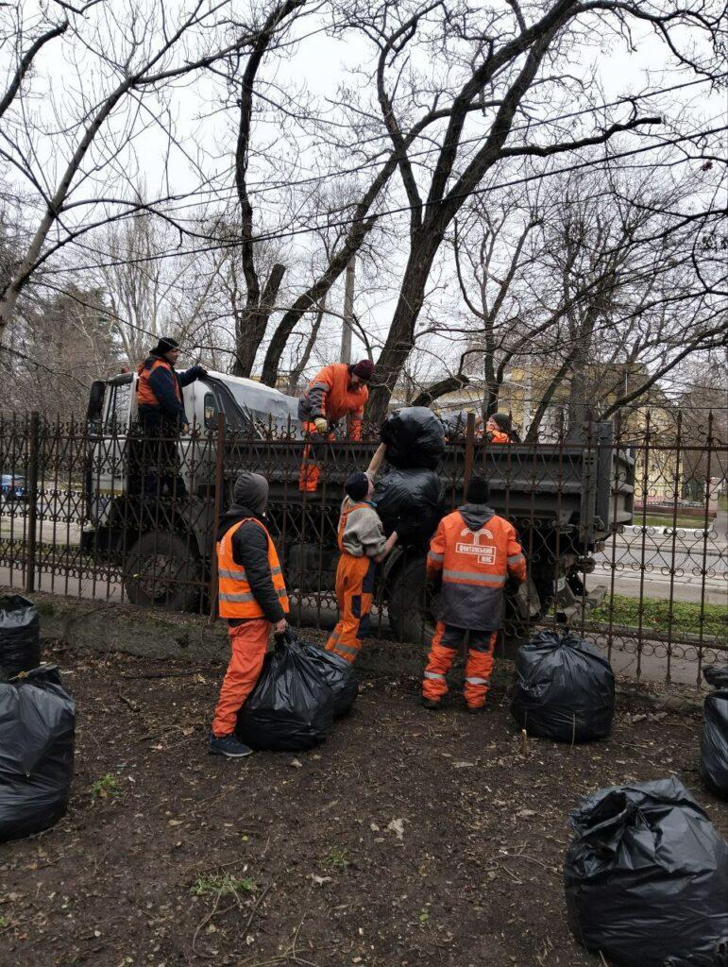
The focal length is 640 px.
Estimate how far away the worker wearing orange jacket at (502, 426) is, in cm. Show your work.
Endpoints: (486, 432), (516, 432)
Physical size ≈ 26.7 cm
Apparent size = 516 - 486 = 30 px
Distance = focal length × physical size / apparent size = 640 × 26.7 / 30 = 569.6 cm
